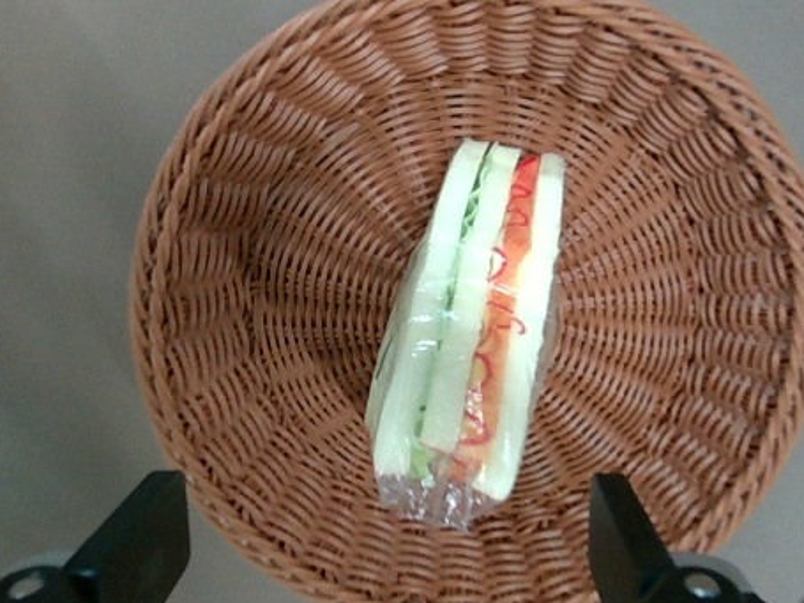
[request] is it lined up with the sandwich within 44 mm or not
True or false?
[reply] True.
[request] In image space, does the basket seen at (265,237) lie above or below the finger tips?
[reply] Above.
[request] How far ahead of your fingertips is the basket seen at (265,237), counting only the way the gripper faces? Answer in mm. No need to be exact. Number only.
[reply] 171
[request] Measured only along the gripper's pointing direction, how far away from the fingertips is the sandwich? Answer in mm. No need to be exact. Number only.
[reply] 84
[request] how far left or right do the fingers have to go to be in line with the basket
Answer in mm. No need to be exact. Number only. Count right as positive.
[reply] -72
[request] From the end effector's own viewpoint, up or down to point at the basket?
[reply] up
